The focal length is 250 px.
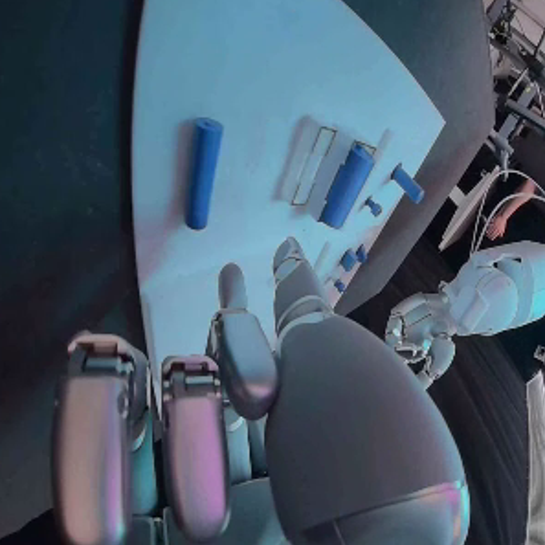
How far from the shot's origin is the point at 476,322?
27.3 centimetres

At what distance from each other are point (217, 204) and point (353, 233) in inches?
8.66

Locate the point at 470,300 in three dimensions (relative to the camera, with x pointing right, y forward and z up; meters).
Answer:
(0.282, 0.284, -0.019)

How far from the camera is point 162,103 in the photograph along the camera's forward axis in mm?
101

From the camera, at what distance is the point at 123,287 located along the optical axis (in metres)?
0.146

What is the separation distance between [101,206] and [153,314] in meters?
0.085

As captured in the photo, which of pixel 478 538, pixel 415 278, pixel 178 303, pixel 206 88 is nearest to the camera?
pixel 206 88

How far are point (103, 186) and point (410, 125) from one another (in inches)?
11.46

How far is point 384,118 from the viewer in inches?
8.21

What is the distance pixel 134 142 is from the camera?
0.103 m

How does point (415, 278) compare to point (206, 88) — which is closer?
point (206, 88)

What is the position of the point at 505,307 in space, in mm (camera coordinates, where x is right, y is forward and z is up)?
(338, 261, -23)

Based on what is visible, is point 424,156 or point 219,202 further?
point 424,156

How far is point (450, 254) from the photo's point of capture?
1.965 metres

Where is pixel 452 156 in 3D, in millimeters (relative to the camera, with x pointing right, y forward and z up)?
(362, 419, 210)

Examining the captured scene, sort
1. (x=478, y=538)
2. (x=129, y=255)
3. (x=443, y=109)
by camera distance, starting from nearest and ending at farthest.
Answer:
(x=129, y=255) → (x=443, y=109) → (x=478, y=538)

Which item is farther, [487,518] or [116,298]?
[487,518]

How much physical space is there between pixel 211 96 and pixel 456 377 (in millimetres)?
1714

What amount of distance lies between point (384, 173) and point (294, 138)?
161 millimetres

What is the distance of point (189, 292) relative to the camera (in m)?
0.192

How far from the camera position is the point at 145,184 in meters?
0.118

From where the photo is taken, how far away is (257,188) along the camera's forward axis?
17.3 cm

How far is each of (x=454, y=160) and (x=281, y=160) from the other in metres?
0.487
